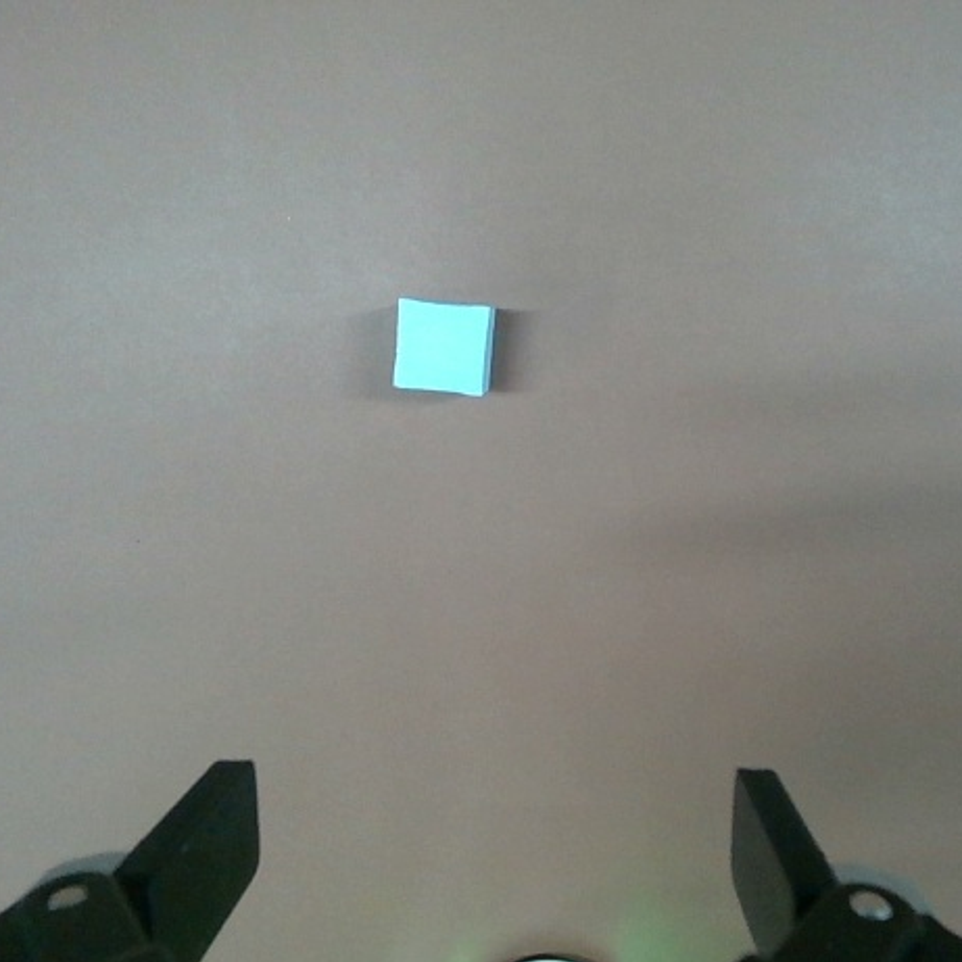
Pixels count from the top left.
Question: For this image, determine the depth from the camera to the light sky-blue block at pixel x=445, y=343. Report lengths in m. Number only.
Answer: 0.532

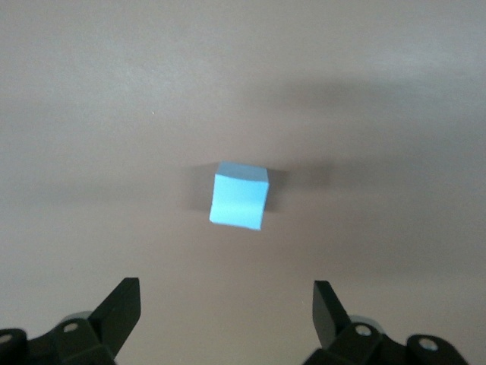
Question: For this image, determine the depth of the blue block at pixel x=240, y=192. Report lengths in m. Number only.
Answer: 0.331

